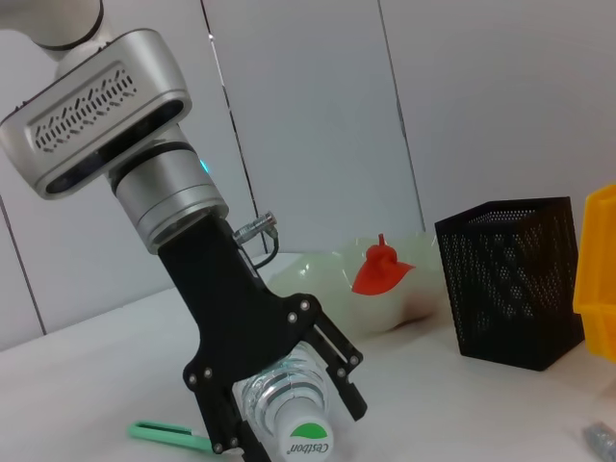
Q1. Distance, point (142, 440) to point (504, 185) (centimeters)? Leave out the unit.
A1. 46.2

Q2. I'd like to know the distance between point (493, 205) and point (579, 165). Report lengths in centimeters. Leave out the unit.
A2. 17.4

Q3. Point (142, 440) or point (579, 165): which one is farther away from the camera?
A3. point (579, 165)

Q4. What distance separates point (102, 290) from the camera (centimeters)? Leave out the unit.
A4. 92.1

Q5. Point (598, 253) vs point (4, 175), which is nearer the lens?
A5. point (598, 253)

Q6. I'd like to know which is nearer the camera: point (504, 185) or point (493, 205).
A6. point (493, 205)

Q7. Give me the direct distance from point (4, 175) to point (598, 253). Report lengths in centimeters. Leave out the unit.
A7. 78.5

